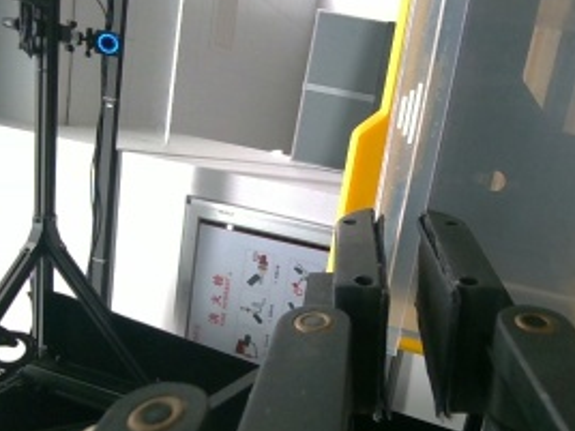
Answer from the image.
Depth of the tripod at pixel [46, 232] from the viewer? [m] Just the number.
1.36
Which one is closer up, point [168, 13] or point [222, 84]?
point [168, 13]
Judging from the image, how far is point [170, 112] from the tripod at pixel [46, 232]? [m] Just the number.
0.92
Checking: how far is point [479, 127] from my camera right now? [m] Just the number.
0.14
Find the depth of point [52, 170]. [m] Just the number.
1.36
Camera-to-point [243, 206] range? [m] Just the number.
1.48
